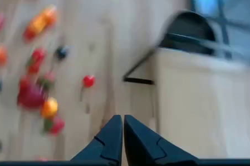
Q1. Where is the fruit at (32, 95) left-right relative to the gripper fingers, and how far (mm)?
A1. 145 millimeters to the left

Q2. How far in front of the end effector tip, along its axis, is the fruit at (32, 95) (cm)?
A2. 20.2 centimeters

